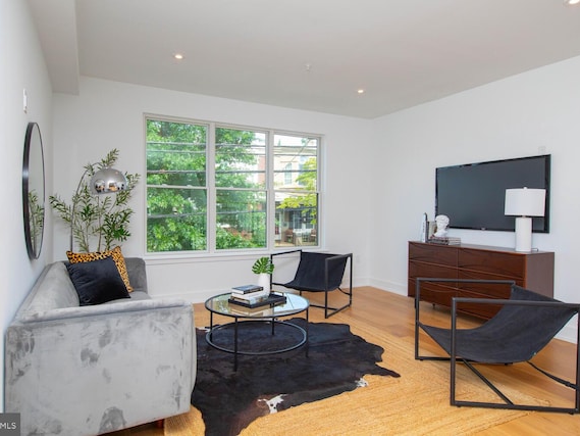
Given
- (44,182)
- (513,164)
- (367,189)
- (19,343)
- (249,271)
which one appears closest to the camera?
(19,343)

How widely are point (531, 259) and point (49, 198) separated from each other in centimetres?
468

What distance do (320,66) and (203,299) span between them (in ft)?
10.3

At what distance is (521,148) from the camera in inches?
166

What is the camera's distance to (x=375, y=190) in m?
6.19

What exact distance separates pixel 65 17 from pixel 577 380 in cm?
400

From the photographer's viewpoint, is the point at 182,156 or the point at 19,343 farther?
the point at 182,156

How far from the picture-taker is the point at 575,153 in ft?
12.3

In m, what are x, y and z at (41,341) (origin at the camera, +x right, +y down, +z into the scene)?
(-1.12, 0.56, 1.69)

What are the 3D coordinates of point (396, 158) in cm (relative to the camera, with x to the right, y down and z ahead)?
(158, -89, 582)

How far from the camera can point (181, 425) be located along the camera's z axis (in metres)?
2.13

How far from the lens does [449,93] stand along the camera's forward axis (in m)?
4.88

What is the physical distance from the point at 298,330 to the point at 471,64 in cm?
319

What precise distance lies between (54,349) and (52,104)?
330 centimetres

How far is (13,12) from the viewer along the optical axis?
1.93 m

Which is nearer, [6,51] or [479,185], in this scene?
[6,51]

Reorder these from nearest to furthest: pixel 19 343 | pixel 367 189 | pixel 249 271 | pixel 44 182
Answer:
pixel 19 343 → pixel 44 182 → pixel 249 271 → pixel 367 189

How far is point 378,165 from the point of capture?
20.1 ft

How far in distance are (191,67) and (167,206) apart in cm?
172

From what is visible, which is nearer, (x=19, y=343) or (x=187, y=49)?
(x=19, y=343)

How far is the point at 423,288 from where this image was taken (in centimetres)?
477

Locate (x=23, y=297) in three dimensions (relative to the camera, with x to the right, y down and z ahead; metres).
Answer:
(-1.57, 0.47, 2.22)

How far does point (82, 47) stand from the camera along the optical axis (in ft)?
11.3
